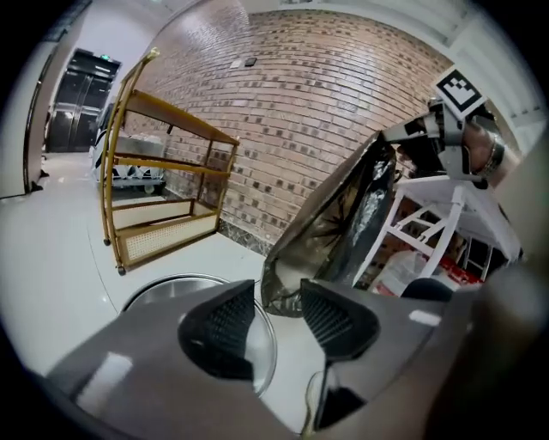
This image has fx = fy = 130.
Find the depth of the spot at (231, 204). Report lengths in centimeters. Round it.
90
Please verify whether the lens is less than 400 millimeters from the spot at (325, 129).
no
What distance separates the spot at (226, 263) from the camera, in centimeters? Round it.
68
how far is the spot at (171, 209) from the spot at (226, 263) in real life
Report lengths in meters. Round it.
0.54
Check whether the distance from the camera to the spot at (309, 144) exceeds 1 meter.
no
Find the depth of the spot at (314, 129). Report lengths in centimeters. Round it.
66
